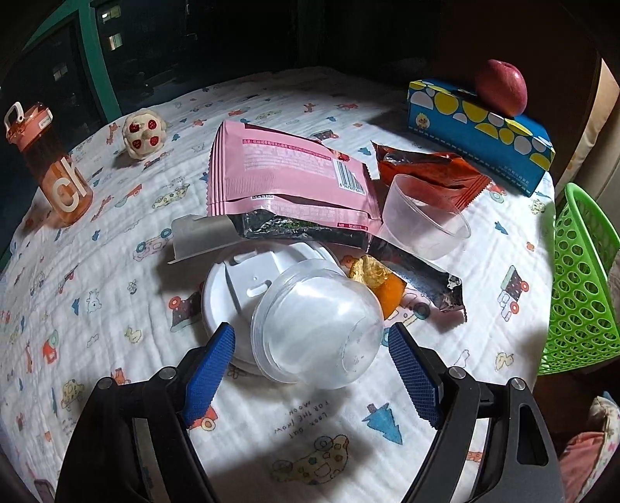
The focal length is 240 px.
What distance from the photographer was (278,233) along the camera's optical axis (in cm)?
12.8

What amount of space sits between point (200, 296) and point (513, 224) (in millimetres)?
313

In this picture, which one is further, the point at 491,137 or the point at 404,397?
the point at 491,137

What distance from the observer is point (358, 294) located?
113mm

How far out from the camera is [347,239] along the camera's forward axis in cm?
15.1

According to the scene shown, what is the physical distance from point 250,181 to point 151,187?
0.232m

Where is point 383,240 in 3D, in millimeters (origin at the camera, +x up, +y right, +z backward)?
(14, 47, -145)

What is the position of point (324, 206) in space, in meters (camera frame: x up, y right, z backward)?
(0.032, 0.009, -0.135)

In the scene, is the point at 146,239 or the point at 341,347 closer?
the point at 341,347

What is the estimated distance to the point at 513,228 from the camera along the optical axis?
0.607 ft

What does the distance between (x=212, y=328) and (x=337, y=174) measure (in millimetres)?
122

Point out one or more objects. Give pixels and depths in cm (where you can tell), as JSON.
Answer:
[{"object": "orange-red wrapper", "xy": [430, 174], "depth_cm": 15.4}, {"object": "upturned clear plastic cup", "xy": [314, 329]}, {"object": "small spotted toy", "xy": [143, 134], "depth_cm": 26.0}, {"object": "white lid", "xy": [233, 286], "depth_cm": 13.4}, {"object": "orange water bottle", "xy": [50, 163]}, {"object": "basket", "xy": [581, 279]}]

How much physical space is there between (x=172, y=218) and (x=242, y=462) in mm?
223

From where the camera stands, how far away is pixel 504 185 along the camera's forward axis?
0.743ft

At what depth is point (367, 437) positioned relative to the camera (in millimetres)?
107

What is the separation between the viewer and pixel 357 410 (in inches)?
4.65

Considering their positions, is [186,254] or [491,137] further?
[491,137]

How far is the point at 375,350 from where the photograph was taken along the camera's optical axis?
0.375ft
